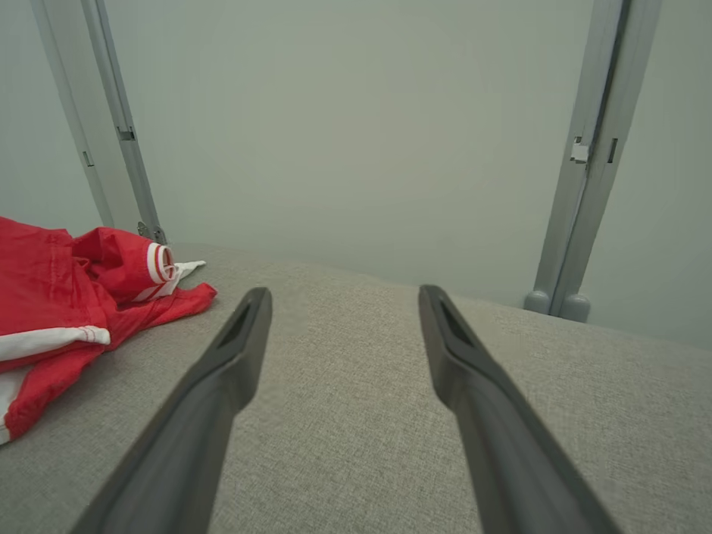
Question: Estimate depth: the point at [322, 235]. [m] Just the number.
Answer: 0.749

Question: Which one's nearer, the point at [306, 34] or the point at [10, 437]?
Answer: point at [10, 437]

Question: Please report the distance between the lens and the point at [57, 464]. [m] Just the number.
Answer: 0.216

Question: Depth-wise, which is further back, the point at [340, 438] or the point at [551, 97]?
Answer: point at [551, 97]

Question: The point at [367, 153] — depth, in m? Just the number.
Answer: 0.641

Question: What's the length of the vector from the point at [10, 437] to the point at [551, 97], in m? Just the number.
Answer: 0.670

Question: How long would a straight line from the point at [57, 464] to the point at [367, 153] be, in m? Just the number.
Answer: 0.570

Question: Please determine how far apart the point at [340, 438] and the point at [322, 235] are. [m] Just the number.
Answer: 0.546

